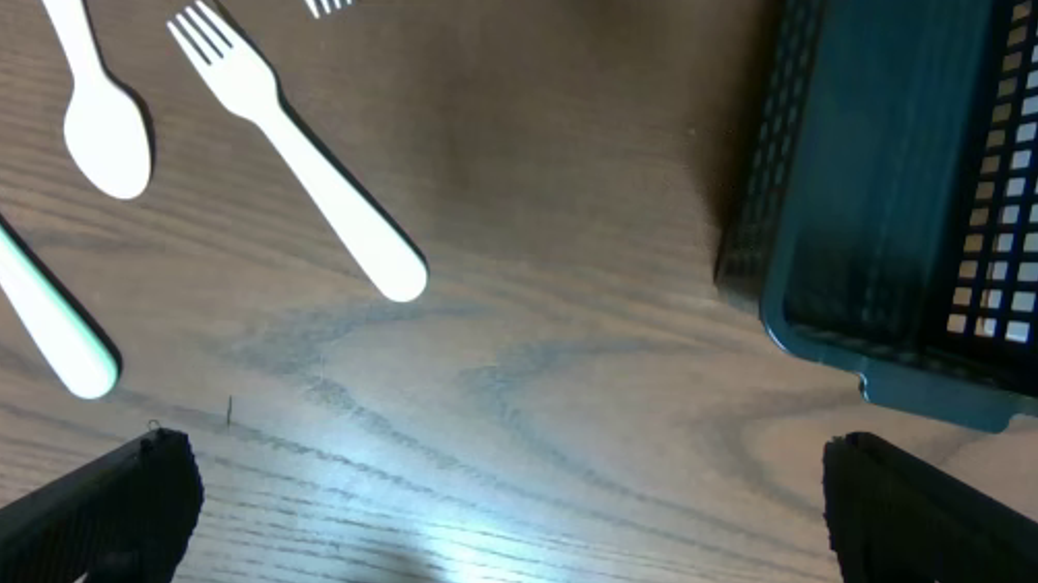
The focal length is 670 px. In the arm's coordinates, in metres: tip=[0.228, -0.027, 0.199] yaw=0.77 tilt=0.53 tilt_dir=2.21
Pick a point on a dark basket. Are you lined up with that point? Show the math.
Dark basket: pixel (933, 344)
Where the gripper would land: (462, 338)
Gap right in the picture ≈ 0.213 m
Gap up in the picture ≈ 0.000 m
Picture right, in the arm's axes = (cos(yaw), sin(yaw)) = (cos(0.77), sin(0.77)) = (0.718, 0.696)
Picture up, in the arm's axes = (-sin(yaw), cos(yaw)) = (-0.696, 0.718)
Move = gap right × picture right + gap up × picture up = 0.213 × (0.718, 0.696) + 0.000 × (-0.696, 0.718) = (0.153, 0.148) m
Goal = tip + move = (0.228, -0.027) + (0.153, 0.148) = (0.381, 0.121) m
Length of the move = √(0.153² + 0.148²) = 0.213 m
Lined up (within 0.02 m)? 0.213 ≥ 0.02, so no
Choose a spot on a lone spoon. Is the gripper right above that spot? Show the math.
Lone spoon: pixel (75, 46)
Where the gripper would land: (462, 338)
Gap right in the picture ≈ -0.177 m
Gap up in the picture ≈ 0.128 m
Picture right, in the arm's axes = (cos(yaw), sin(yaw)) = (cos(0.77), sin(0.77)) = (0.718, 0.696)
Picture up, in the arm's axes = (-sin(yaw), cos(yaw)) = (-0.696, 0.718)
Move = gap right × picture right + gap up × picture up = -0.177 × (0.718, 0.696) + 0.128 × (-0.696, 0.718) = (-0.216, -0.031) m
Goal = tip + move = (0.228, -0.027) + (-0.216, -0.031) = (0.012, -0.058) m
Length of the move = √((-0.216)² + (-0.031)²) = 0.218 m
Lined up (within 0.02 m)? 0.218 ≥ 0.02, so no
